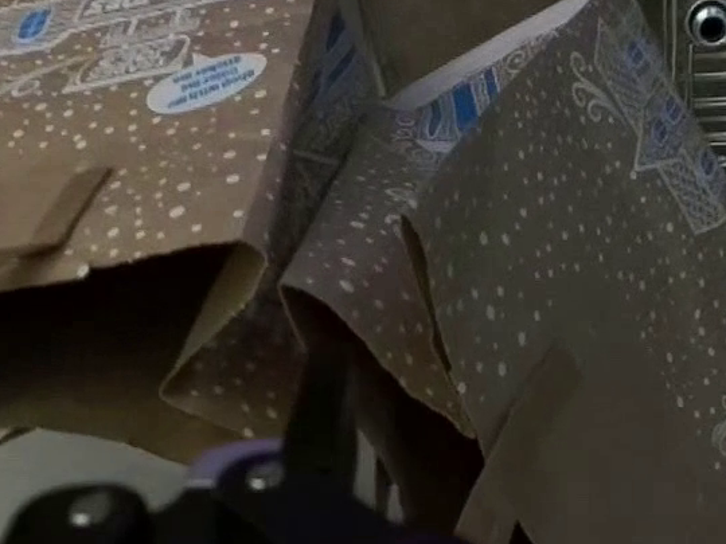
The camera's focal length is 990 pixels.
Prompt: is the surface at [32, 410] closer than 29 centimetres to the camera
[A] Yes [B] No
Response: B

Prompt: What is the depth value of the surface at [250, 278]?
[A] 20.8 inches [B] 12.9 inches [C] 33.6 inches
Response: B

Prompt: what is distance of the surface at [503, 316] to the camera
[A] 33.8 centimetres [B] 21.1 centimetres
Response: A

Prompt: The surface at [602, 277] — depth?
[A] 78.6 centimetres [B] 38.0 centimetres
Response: B

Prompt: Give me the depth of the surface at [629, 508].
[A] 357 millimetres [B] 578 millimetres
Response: A

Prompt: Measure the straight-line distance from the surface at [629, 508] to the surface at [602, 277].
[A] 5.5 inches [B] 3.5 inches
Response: B

